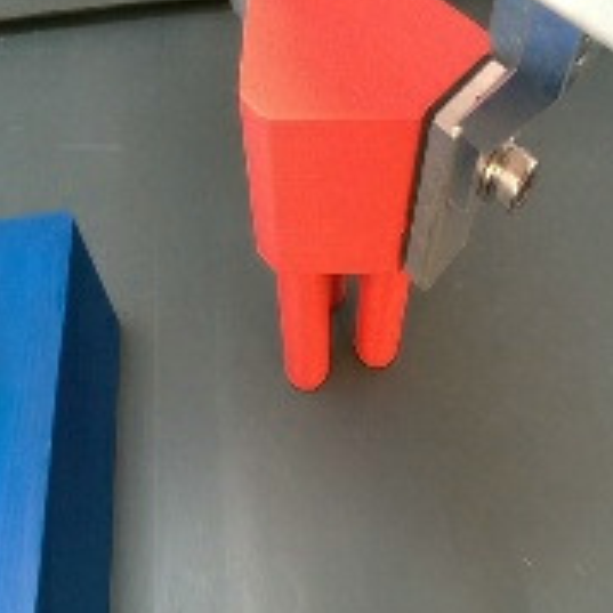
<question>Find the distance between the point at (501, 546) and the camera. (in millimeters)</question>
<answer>170 millimeters.</answer>
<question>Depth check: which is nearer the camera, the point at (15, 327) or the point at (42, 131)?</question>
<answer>The point at (15, 327).</answer>
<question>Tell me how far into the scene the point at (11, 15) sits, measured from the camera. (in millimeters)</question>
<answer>267 millimeters.</answer>
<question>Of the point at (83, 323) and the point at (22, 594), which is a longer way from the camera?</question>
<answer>The point at (83, 323).</answer>
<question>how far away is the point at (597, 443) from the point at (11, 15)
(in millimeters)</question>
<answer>300 millimeters.</answer>
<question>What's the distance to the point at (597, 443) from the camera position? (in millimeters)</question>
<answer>183 millimeters.</answer>
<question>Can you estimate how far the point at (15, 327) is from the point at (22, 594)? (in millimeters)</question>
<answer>53 millimeters.</answer>
